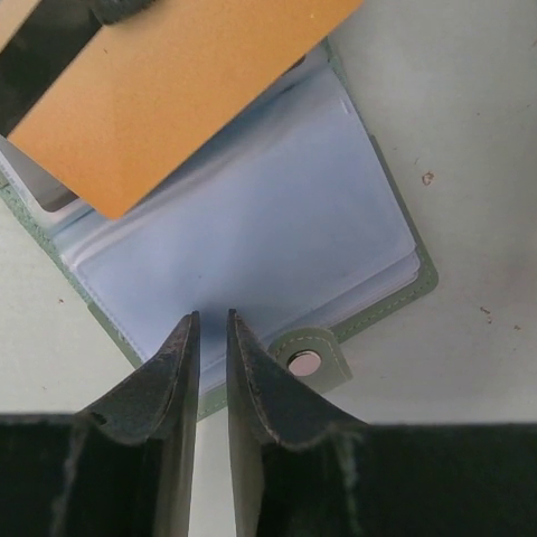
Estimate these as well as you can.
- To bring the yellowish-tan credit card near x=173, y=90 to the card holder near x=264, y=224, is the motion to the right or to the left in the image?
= right
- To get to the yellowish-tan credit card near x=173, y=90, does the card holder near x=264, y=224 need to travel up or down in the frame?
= up
